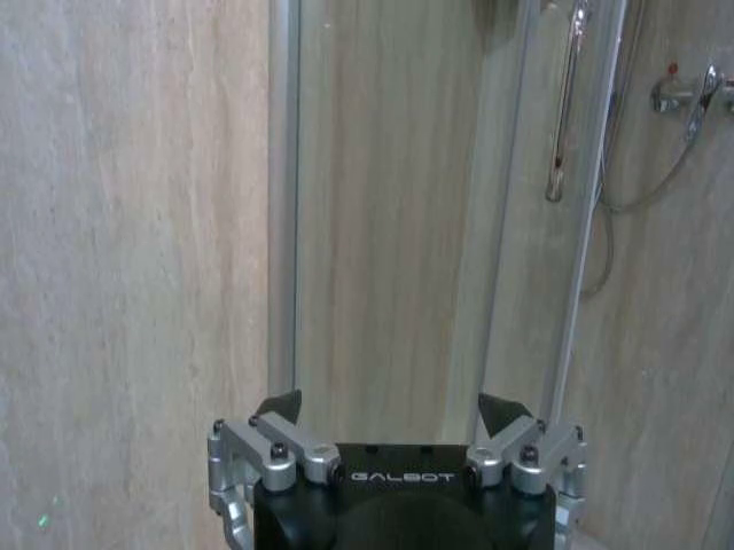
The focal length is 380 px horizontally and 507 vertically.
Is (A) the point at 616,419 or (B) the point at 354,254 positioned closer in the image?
(B) the point at 354,254

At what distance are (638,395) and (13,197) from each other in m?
1.262

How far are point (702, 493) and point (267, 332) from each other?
1.092 meters

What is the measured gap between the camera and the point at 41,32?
36.3 cm

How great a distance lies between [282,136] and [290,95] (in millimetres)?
48

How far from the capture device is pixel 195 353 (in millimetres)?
547

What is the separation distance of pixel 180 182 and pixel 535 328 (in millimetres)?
471

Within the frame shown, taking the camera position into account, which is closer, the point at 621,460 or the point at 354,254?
the point at 354,254

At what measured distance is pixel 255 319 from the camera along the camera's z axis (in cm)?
61.9

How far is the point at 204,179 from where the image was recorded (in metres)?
0.515

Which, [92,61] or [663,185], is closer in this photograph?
[92,61]

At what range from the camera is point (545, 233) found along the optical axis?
0.409m

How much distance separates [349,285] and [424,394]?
21.50 inches

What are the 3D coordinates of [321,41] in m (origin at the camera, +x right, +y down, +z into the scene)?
(-0.082, -0.289, 0.590)

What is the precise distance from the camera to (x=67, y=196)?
0.400m

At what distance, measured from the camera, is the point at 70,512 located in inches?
17.93

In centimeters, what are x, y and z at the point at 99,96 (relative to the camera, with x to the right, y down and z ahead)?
(-30.4, -15.5, 40.7)

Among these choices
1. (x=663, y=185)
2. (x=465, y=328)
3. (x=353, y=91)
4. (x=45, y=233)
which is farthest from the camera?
(x=465, y=328)

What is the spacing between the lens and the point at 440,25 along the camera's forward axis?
0.877 m

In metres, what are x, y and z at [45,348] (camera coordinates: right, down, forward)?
(-0.364, 0.055, 0.408)

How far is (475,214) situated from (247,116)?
81.0 cm

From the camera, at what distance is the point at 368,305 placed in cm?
68.4

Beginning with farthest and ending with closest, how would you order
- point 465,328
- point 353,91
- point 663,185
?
1. point 465,328
2. point 663,185
3. point 353,91
